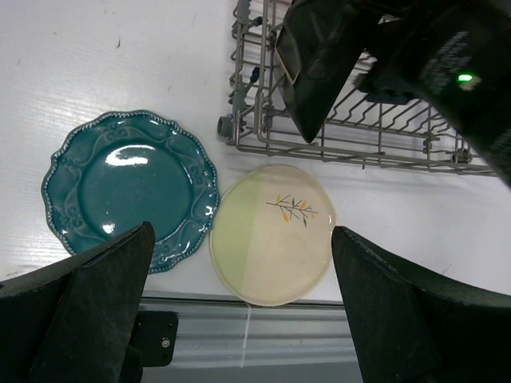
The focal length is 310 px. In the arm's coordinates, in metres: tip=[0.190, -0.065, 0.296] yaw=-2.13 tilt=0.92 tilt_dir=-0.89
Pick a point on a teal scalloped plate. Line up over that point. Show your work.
Teal scalloped plate: at (126, 169)
Going straight down, the gripper lands at: (167, 200)
Offset right in the image ≈ -0.050 m
Offset up in the image ≈ 0.039 m
Image right, in the arm's axes = (cos(yaw), sin(yaw)) = (cos(-2.13), sin(-2.13)) = (-0.531, -0.848)
Image up, in the arm's axes = (-sin(yaw), cos(yaw)) = (0.848, -0.531)
Move = offset right × image right + offset up × image up = -0.050 × (-0.531, -0.848) + 0.039 × (0.848, -0.531) = (0.060, 0.022) m
New position = tip + move = (0.190, -0.065) + (0.060, 0.022) = (0.250, -0.043) m
Length of the move = √(0.060² + 0.022²) = 0.064 m
Lined up before the move (within 0.02 m)? 0.064 ≥ 0.02, so no
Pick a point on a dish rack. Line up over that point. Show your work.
Dish rack: at (362, 133)
Going straight down, the gripper lands at: (167, 200)
Offset right in the image ≈ 0.322 m
Offset up in the image ≈ 0.111 m
Image right, in the arm's axes = (cos(yaw), sin(yaw)) = (cos(-2.13), sin(-2.13)) = (-0.531, -0.848)
Image up, in the arm's axes = (-sin(yaw), cos(yaw)) = (0.848, -0.531)
Move = offset right × image right + offset up × image up = 0.322 × (-0.531, -0.848) + 0.111 × (0.848, -0.531) = (-0.077, -0.332) m
New position = tip + move = (0.190, -0.065) + (-0.077, -0.332) = (0.113, -0.397) m
Length of the move = √((-0.077)² + (-0.332)²) = 0.341 m
Lined up before the move (within 0.02 m)? 0.341 ≥ 0.02, so no
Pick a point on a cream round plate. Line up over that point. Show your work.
Cream round plate: at (270, 245)
Going straight down, the gripper lands at: (167, 200)
Offset right in the image ≈ 0.150 m
Offset up in the image ≈ -0.069 m
Image right, in the arm's axes = (cos(yaw), sin(yaw)) = (cos(-2.13), sin(-2.13)) = (-0.531, -0.848)
Image up, in the arm's axes = (-sin(yaw), cos(yaw)) = (0.848, -0.531)
Move = offset right × image right + offset up × image up = 0.150 × (-0.531, -0.848) + (-0.069) × (0.848, -0.531) = (-0.138, -0.091) m
New position = tip + move = (0.190, -0.065) + (-0.138, -0.091) = (0.052, -0.156) m
Length of the move = √((-0.138)² + (-0.091)²) = 0.165 m
Lined up before the move (within 0.02 m)? 0.165 ≥ 0.02, so no
